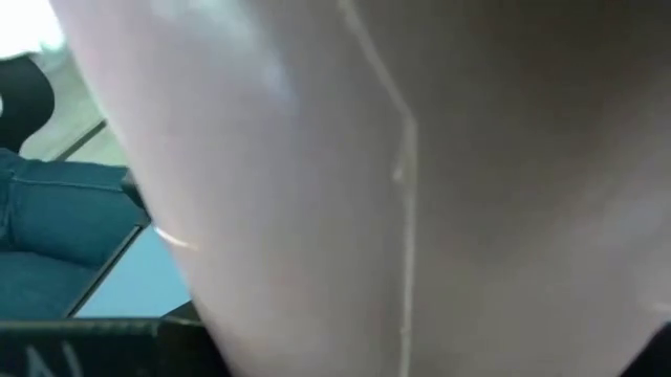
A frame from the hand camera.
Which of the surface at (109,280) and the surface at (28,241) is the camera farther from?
The surface at (28,241)
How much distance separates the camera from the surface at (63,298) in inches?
Roughly 15.5 in
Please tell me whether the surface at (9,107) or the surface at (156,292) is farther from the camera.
The surface at (9,107)
